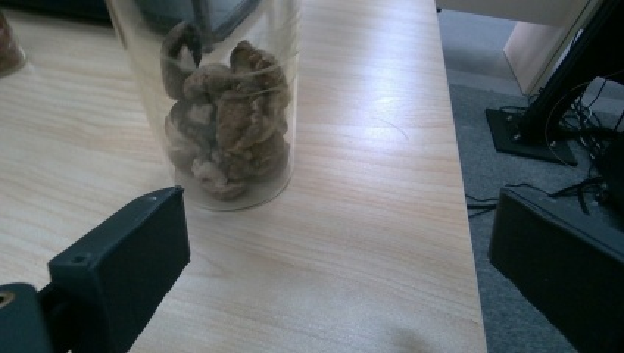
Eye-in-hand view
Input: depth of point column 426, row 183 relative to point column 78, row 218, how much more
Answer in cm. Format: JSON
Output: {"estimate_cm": 2.9}
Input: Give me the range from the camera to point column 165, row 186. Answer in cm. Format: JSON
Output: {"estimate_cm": 16.0}
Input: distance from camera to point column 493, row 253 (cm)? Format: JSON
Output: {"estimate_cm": 8.8}
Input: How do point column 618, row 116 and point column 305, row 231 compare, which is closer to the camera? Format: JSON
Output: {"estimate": "point column 305, row 231"}
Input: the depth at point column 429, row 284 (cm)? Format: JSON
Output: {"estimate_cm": 13.1}
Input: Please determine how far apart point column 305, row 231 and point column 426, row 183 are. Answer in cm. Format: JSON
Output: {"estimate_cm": 7.3}
